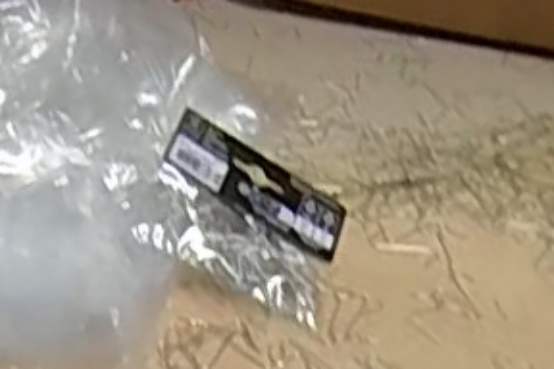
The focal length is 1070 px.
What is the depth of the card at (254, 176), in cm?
54.1
